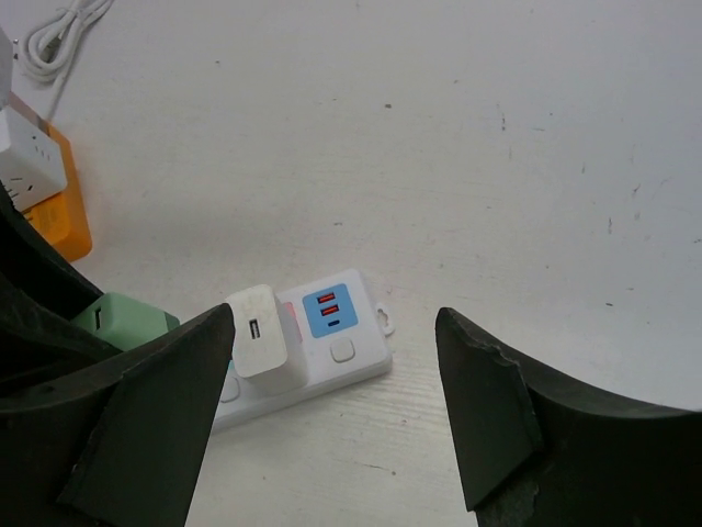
If I crop the image to keep only what lies right of the gripper, will the green USB charger still be in the crop?
A) yes B) no
B)
Would panning the wrist camera slightly right bring the orange-edged power strip seen at column 59, row 219 nearer the image centre?
A) no B) yes
A)
The green USB charger lands on which side, left or right, if the image is flipped top-to-bottom?
A) left B) right
A)
If the white power strip seen at column 344, row 346 and the green USB charger were slid sideways until both sat on one line of sight from the camera, which would be hidden behind the other, the green USB charger or the white power strip seen at column 344, row 346?
A) the white power strip B) the green USB charger
A)
Suppose the white power strip seen at column 344, row 346 slid a tiny bit left within the picture. Would its on-screen distance from the orange-edged power strip seen at column 59, row 219 grow?
A) no B) yes
A)
Compared with the orange-edged power strip seen at column 59, row 219, does the green USB charger need the focus ring turned more toward minimum focus?
A) no B) yes
B)
